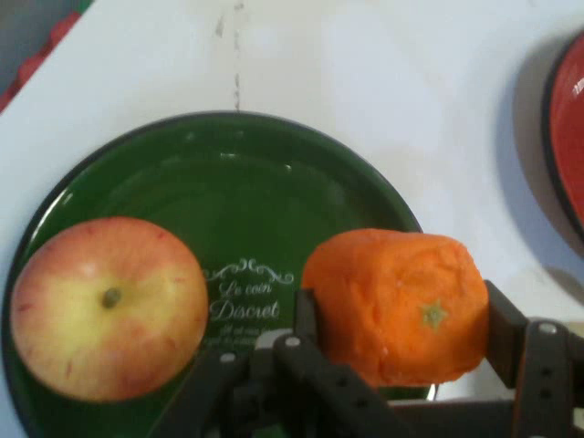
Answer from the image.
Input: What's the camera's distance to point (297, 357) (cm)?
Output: 12.4 centimetres
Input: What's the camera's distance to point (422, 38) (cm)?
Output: 39.3 centimetres
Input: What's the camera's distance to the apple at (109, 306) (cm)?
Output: 23.1 centimetres
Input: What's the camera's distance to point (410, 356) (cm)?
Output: 15.3 centimetres
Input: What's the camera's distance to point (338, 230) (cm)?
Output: 32.9 centimetres
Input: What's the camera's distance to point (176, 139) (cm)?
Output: 31.1 centimetres
